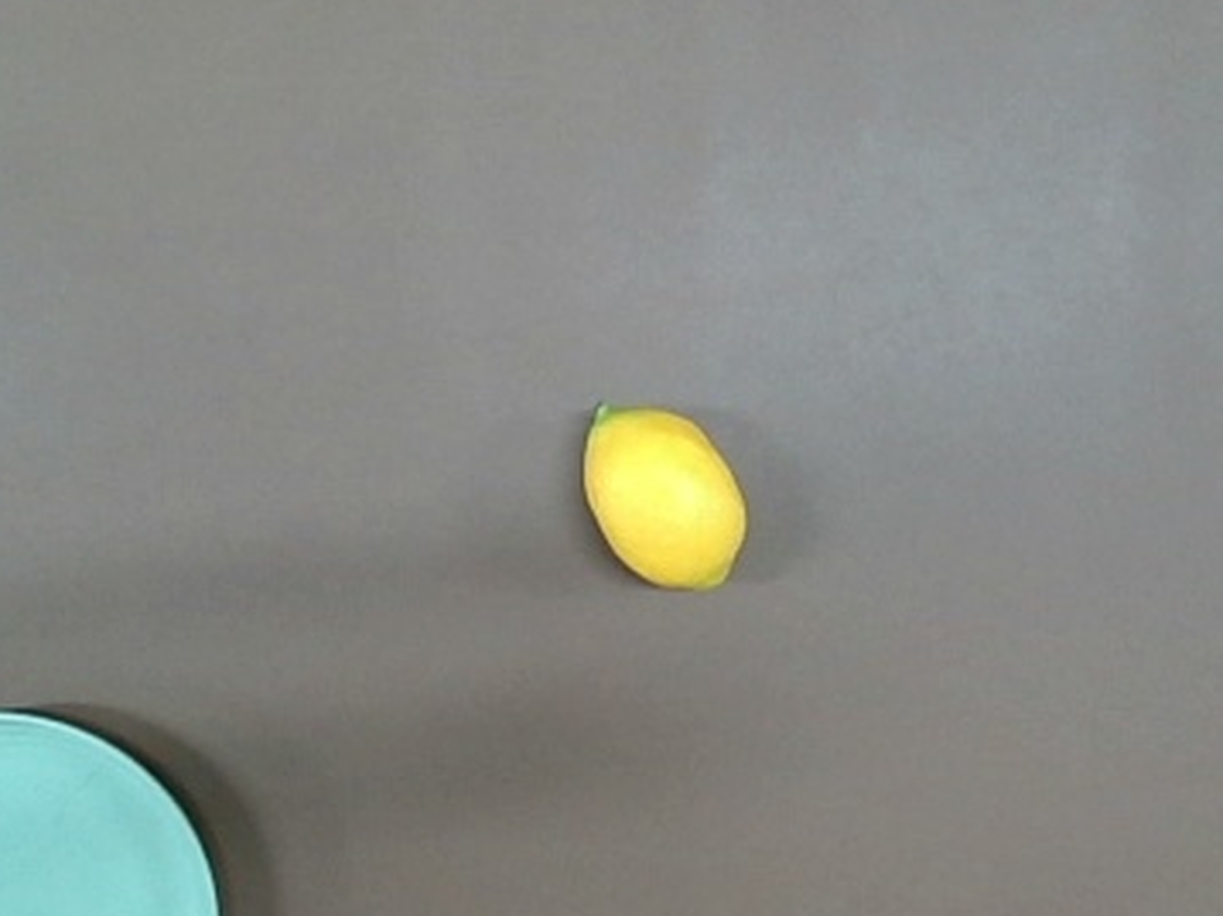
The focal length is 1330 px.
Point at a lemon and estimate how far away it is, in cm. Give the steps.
Location: (661, 497)
Edges: (664, 411), (664, 586)
Apparent size = 586 - 411 = 175 px
Actual size ≈ 7.5 cm
Distance from the camera = focal length × actual size / apparent size = 1330 × 7.5 / 175 = 57.0 cm
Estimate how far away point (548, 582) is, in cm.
61.3
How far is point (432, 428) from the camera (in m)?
0.606
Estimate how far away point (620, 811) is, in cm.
62.4
